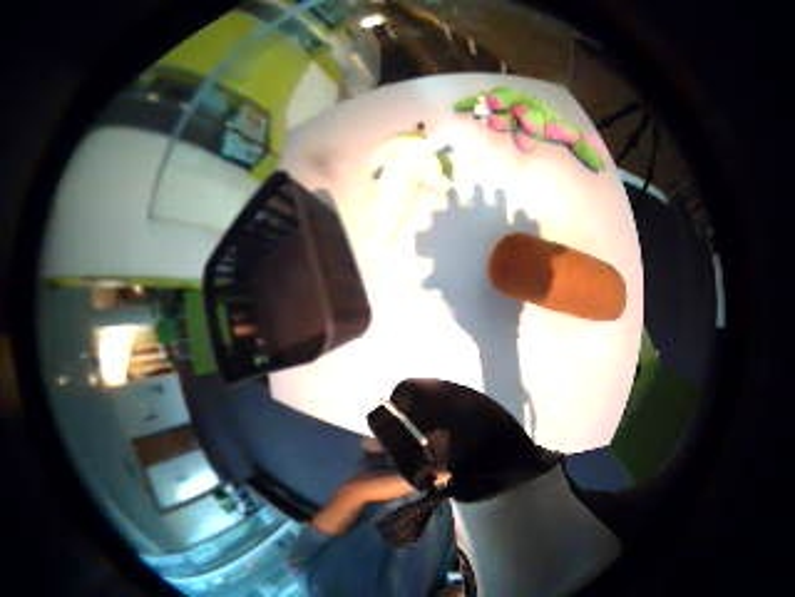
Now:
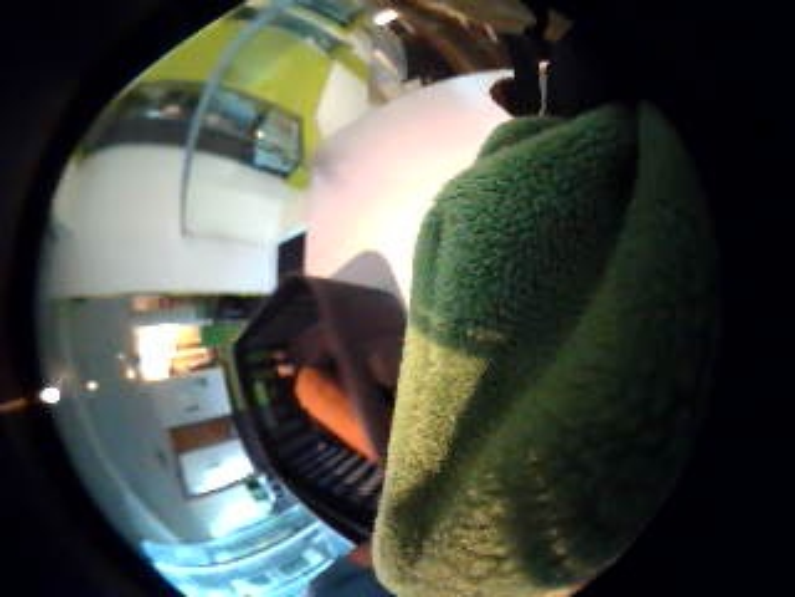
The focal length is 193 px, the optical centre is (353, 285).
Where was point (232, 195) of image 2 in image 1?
[197, 184]
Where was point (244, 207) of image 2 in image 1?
[208, 197]
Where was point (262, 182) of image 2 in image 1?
[226, 173]
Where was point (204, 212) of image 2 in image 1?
[170, 199]
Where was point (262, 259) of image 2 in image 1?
hidden
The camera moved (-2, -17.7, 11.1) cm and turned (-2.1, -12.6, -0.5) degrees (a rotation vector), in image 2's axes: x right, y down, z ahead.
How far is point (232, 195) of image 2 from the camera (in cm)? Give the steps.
In image 1: (197, 184)
Lens distortion: too large to triangulate
Depth by eye ≈ 143.4 cm
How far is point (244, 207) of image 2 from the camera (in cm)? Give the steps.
In image 1: (208, 197)
Lens distortion: too large to triangulate
Depth by eye ≈ 153.1 cm
